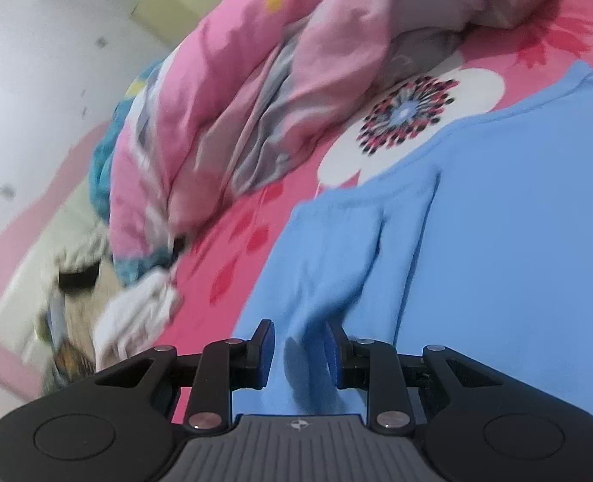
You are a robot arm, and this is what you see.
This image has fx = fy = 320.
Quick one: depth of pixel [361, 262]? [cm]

roughly 17.6 centimetres

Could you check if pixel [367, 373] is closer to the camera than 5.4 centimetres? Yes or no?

no

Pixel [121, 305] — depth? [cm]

roughly 51.0 centimetres

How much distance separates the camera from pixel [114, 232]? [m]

roughly 0.597 metres

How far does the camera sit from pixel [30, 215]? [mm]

roughly 1012 millimetres

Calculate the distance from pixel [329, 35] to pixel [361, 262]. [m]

roughly 0.302 metres

